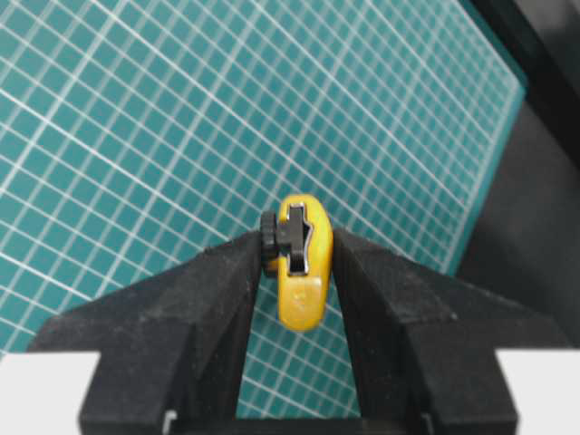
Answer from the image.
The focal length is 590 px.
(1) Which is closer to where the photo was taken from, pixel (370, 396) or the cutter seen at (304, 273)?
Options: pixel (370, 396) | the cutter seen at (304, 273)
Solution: pixel (370, 396)
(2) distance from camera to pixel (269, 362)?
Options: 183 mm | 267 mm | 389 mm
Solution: 267 mm
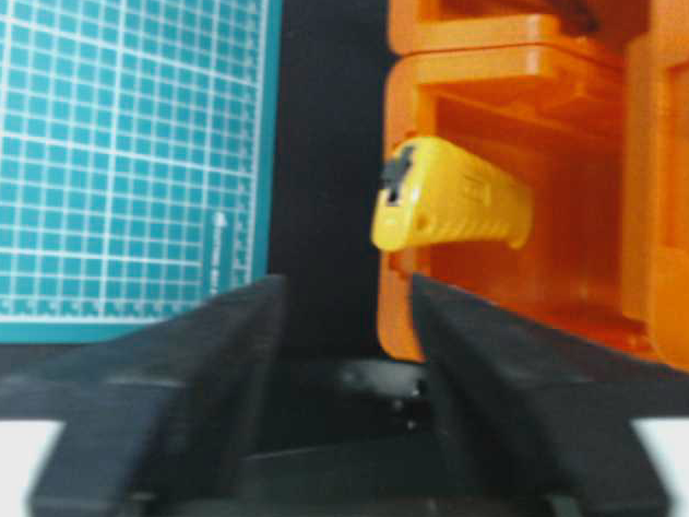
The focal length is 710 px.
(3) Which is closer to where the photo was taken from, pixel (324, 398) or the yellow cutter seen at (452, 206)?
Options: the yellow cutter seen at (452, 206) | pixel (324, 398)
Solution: the yellow cutter seen at (452, 206)
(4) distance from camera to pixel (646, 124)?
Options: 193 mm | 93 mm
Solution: 193 mm
